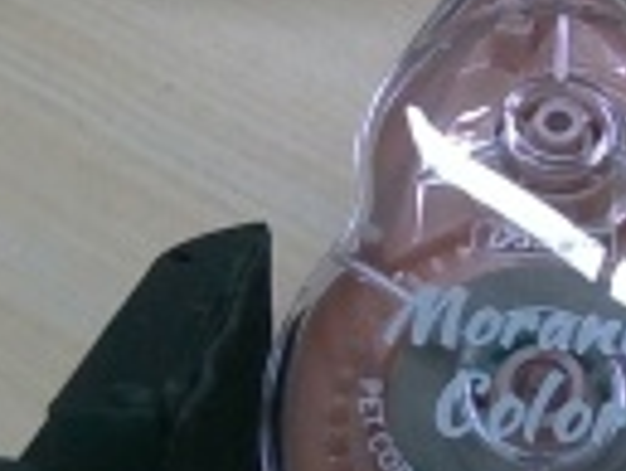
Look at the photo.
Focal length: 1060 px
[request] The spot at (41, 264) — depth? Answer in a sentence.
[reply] The distance between the camera and the spot at (41, 264) comes out to 16.0 centimeters.
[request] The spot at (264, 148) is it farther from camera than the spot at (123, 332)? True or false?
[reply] True
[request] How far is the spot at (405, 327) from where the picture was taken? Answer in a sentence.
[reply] The spot at (405, 327) has a depth from the camera of 8.7 centimeters.
